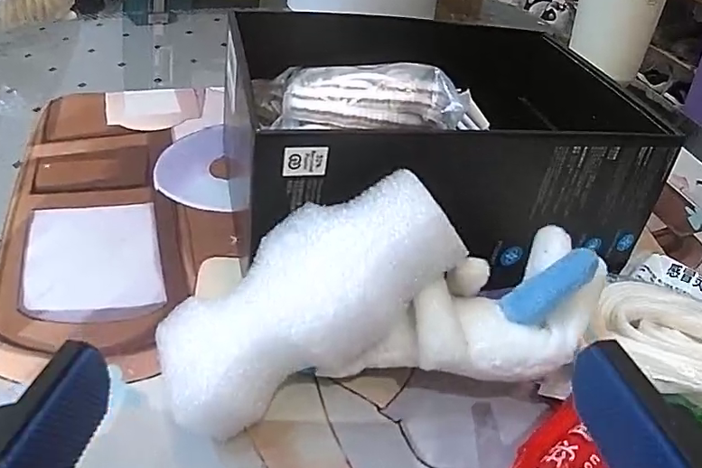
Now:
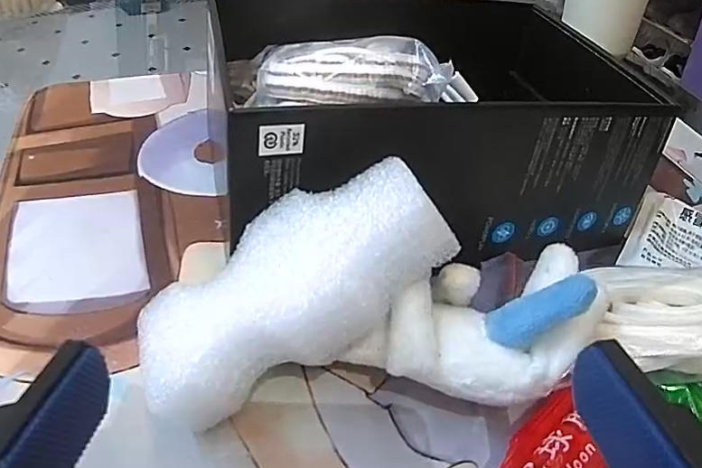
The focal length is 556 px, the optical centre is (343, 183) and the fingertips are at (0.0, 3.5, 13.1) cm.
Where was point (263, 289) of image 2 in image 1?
[283, 300]
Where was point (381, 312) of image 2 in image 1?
[399, 314]
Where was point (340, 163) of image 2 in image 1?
[355, 178]
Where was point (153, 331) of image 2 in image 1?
[173, 343]
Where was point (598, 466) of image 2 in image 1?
out of view
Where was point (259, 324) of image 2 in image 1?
[281, 334]
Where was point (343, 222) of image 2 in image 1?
[360, 233]
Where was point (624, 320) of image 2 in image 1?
[629, 337]
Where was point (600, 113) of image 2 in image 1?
[608, 142]
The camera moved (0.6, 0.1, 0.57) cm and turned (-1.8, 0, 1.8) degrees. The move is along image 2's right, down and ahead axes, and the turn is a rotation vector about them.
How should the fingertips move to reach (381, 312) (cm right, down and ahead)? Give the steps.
Same point in image 1: (399, 314)
Lens distortion: small
Corrected for the turn = (399, 314) rotated by (1.8, 0, -1.8) degrees = (402, 294)
Disparity in x = 402 - 381 = 21 px
Pixels from centre = 402 - 343 = 59 px
Depth = (focal length * move right - pixels from centre * move ahead) / disparity = (556 * 0.6 - 59 * 0.57) / 21 = (333.6 - 33.63) / 21 = 299.97 / 21 = 14.3 cm
Right of the camera = (x - centre x) * depth / focal length = (381 - 343) * 14.3 / 556 = 1.0 cm
Down from the camera = (y - centre y) * depth / focal length = (312 - 183) * 14.3 / 556 = 3.3 cm
Offset = (right, down, depth) - fingertips = (1.0, 3.3, 14.3) - (0.0, 3.5, 13.1) = (1.0, -0.2, 1.2) cm
Between the fingers? maybe
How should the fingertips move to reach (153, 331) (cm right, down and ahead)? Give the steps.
Same point in image 1: (173, 343)
Lens distortion: too large to triangulate
Depth ~ 14.3 cm
Right of the camera ~ -5.2 cm
Down from the camera ~ 4.1 cm
Offset = (right, down, depth) - fingertips = (-5.2, 4.1, 14.3) - (0.0, 3.5, 13.1) = (-5.2, 0.6, 1.2) cm
Between the fingers? no
